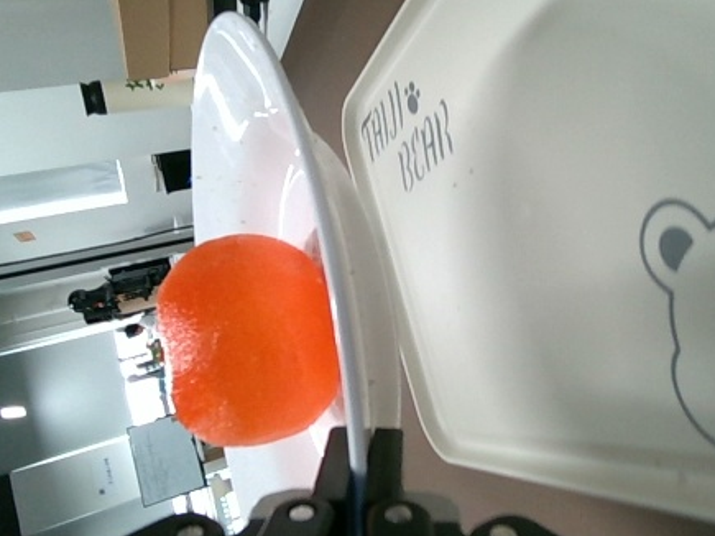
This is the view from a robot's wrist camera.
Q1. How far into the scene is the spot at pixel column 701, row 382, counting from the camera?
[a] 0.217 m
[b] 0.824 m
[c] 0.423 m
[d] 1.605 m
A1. a

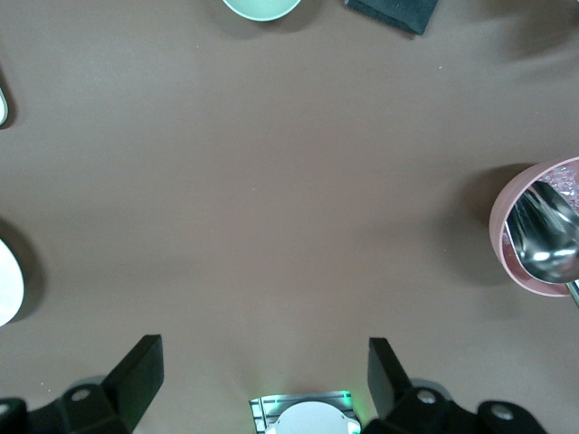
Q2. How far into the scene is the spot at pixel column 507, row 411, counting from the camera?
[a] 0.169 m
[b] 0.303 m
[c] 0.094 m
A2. c

